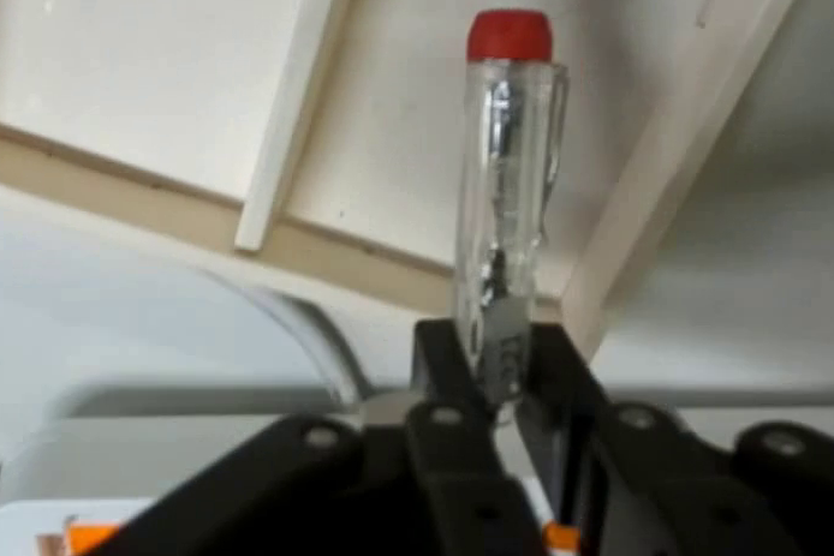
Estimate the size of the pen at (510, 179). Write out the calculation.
Actual size ≈ 7.1 cm
Opposite edges: (497, 405), (521, 9)
Apparent size = √((521 − 497)² + (405 − 9)²) = 397 px
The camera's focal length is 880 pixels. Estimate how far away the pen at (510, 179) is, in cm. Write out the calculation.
Distance from the camera = focal length × actual size / apparent size = 880 × 7.1 / 397 = 15.7 cm
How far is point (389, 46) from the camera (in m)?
0.216
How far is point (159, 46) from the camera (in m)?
0.219
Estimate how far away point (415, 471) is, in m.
0.116
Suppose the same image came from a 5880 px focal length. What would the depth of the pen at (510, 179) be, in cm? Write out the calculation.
Distance from the camera = focal length × actual size / apparent size = 5880 × 7.1 / 397 = 105.2 cm
